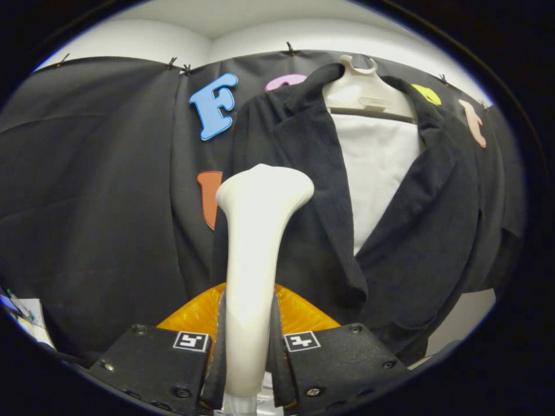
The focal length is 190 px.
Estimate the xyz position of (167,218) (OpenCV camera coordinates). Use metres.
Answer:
(-0.473, 0.050, 0.709)

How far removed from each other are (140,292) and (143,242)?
0.263 m

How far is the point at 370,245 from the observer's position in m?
0.191

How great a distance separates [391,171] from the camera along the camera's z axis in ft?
0.595

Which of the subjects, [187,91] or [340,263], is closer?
[340,263]

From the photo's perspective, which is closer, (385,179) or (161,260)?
(385,179)

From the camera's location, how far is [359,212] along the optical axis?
0.651 ft

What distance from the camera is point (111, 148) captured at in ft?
1.444

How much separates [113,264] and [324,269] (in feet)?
2.437

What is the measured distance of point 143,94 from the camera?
49.2 cm

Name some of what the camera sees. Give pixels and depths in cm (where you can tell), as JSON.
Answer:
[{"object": "garment steamer", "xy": [255, 260], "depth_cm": 11.7}, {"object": "pale plastic hanger", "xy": [366, 92]}, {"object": "black cloth wall", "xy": [96, 190], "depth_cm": 41.0}, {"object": "dark jacket", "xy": [339, 219], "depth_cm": 18.6}, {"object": "white shirt", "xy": [376, 173], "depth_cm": 18.8}]

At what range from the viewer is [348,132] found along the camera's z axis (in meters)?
0.190

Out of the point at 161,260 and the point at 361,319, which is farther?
the point at 161,260

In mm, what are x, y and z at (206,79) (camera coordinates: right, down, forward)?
(-320, -743, 653)

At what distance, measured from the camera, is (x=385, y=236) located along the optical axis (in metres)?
0.181

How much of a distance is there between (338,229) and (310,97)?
0.582ft

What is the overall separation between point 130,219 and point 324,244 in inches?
27.60

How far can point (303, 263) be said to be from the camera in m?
0.212
